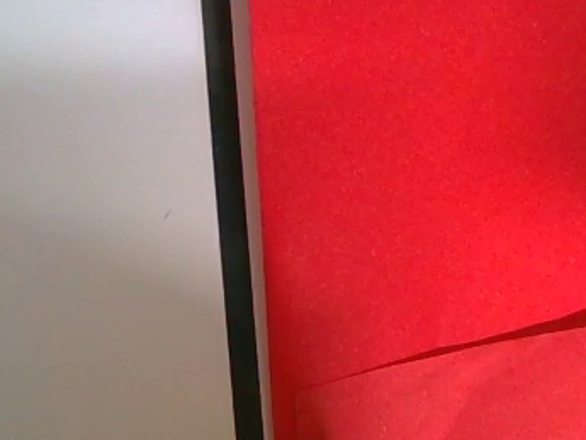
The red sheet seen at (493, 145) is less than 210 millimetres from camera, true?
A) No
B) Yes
B)

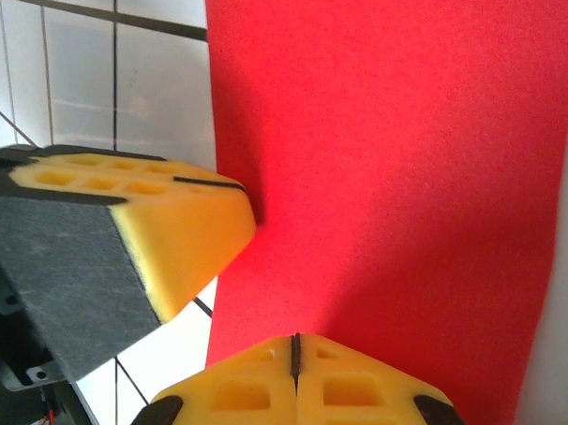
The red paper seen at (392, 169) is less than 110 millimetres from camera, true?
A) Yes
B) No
A)

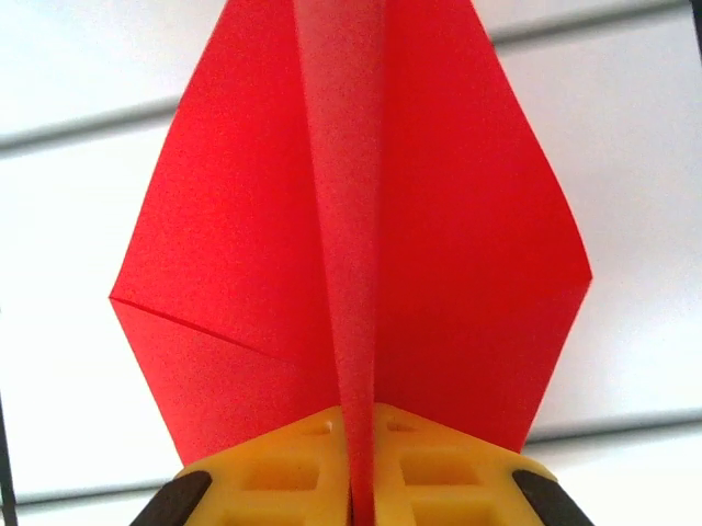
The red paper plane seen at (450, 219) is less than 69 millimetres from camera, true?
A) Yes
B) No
B)

